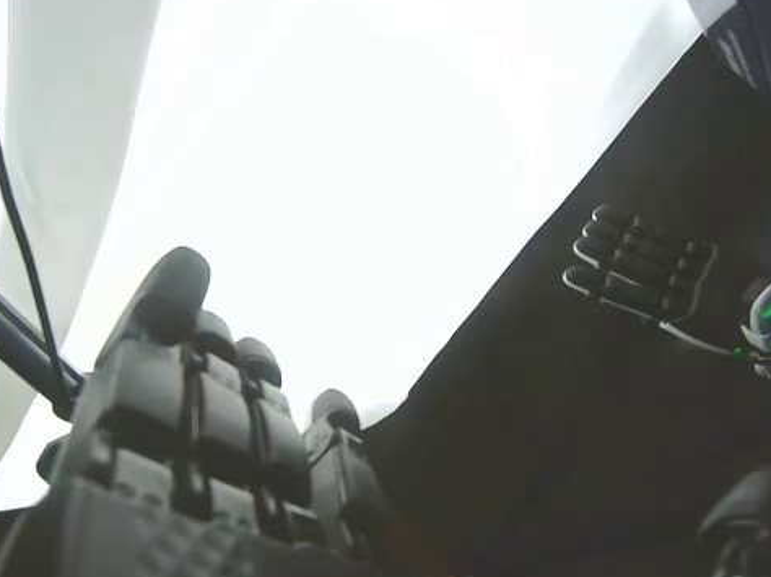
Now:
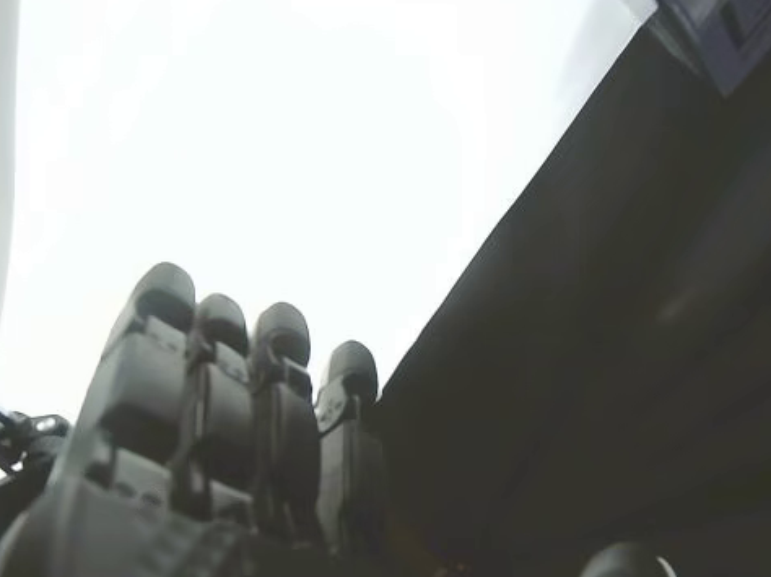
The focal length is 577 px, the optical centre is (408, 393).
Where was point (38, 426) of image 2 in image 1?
hidden
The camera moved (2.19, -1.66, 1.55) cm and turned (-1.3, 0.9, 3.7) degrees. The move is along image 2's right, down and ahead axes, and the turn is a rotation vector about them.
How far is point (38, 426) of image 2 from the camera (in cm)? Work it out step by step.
Same point in image 1: hidden, so can't triangulate
Estimated depth: about 26.8 cm
